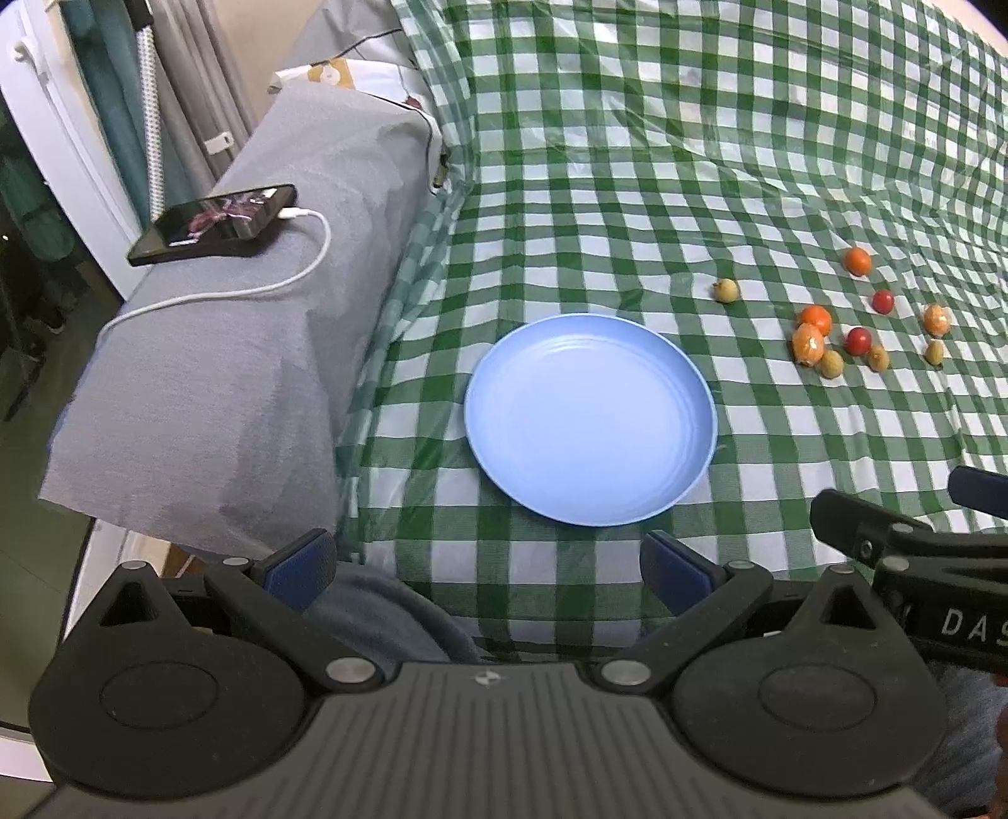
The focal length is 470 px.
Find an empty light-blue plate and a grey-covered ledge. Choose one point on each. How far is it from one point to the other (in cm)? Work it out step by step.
Empty light-blue plate: at (591, 419), depth ≈ 36.6 cm
Grey-covered ledge: at (251, 353), depth ≈ 26.6 cm
Difference across the image ≈ 23.4 cm
Depth difference = 36.6 - 26.6 = 10.0 cm
Distance = √(difference across the image² + depth difference²) = √(23.4² + 10.0²) = 25.4 cm
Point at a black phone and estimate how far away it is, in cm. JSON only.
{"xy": [213, 224], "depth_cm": 29.4}
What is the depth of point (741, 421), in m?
0.36
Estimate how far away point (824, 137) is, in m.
0.49
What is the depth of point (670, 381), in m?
0.37
